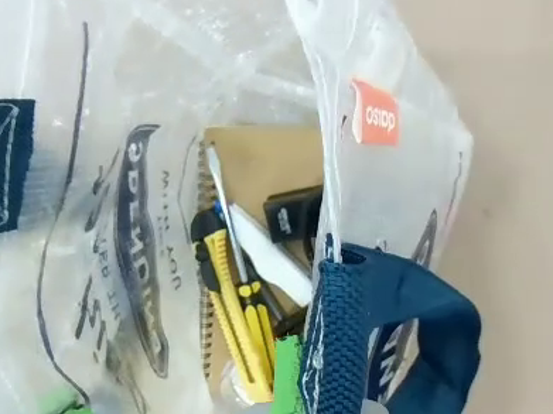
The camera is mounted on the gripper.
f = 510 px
- What depth would a depth sensor at the camera report for pixel column 516, row 363? Report lengths in centimetres. Roughly is fine.
- Roughly 36 centimetres
- What's the depth of pixel column 23, row 401 in this frame? Report lengths in centimetres. Roughly is fine.
- Roughly 15 centimetres
- How far is pixel column 481, row 235 to pixel column 23, row 401? Report lengths in centimetres. Roughly is fine.
- Roughly 32 centimetres
